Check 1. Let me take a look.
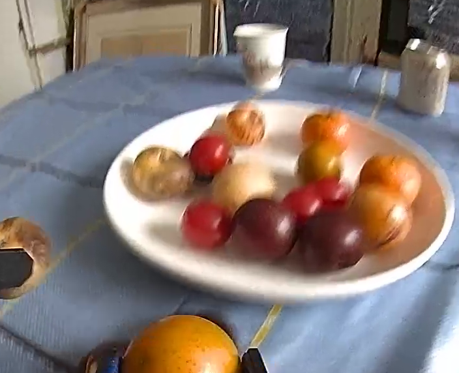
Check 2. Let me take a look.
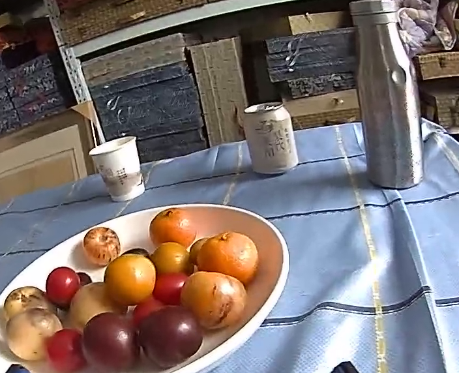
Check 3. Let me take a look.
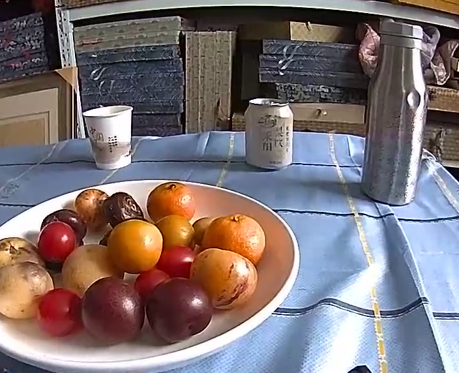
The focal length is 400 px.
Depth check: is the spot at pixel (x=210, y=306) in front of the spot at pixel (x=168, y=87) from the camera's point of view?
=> yes
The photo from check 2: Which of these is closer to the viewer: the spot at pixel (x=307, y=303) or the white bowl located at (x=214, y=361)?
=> the white bowl located at (x=214, y=361)
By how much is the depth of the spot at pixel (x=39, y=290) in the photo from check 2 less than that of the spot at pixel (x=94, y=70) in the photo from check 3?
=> 43.1 in
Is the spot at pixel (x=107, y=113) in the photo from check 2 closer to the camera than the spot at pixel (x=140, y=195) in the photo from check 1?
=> no
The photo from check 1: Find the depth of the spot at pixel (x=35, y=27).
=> 56.4 in
